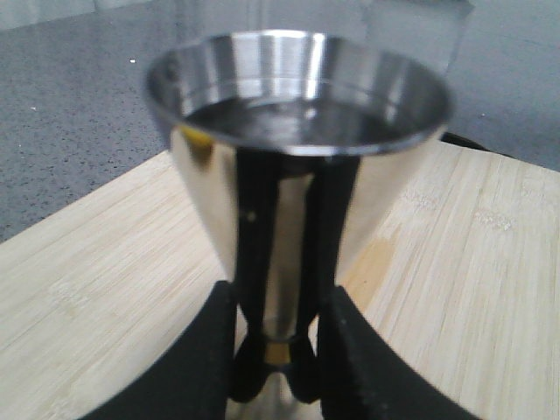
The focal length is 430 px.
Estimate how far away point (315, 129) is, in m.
0.114
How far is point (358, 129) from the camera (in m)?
0.114
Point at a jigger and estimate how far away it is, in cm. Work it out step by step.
Pixel: (296, 131)
Endpoints: (281, 374), (282, 30)
Apparent size = √((282 - 281)² + (374 - 30)²) = 344 px
Real size ≈ 8.9 cm
Distance = focal length × real size / apparent size = 430 × 8.9 / 344 = 11.1 cm
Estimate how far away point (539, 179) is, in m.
0.278
